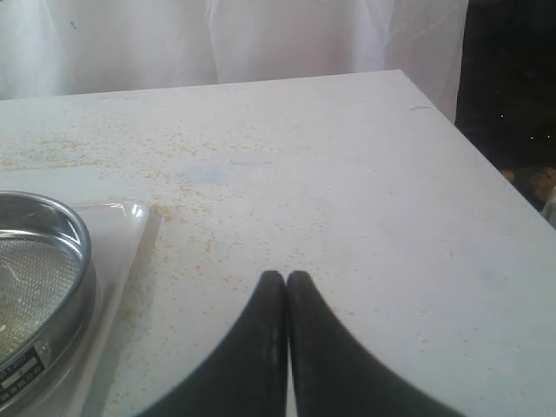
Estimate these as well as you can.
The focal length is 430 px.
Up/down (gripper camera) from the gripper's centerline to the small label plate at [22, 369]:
down
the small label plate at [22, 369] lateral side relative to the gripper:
left
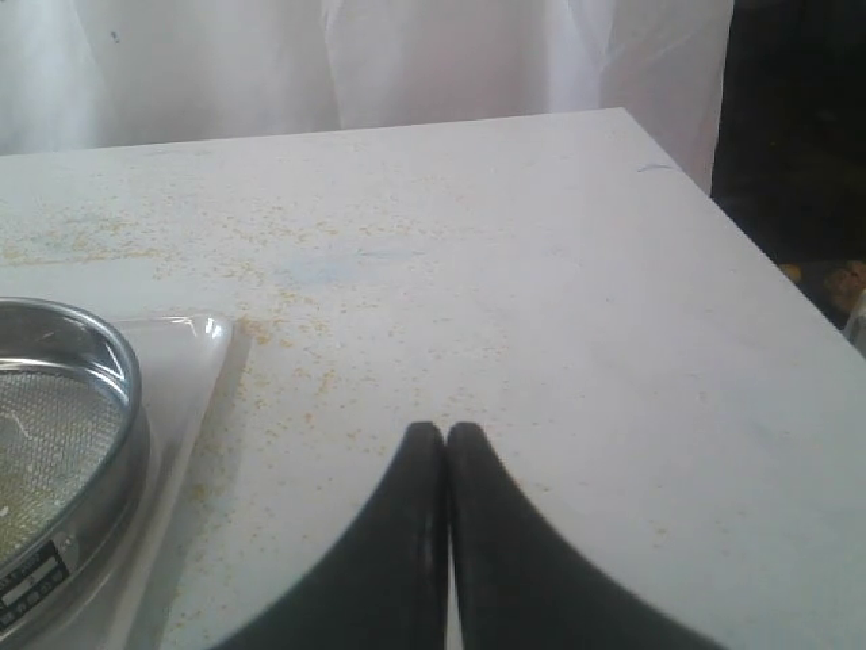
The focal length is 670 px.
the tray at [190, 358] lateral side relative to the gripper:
left
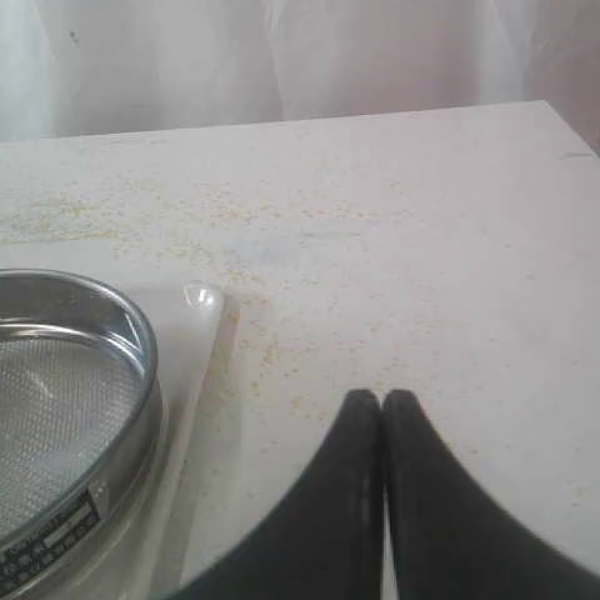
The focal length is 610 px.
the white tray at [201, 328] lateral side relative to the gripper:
left
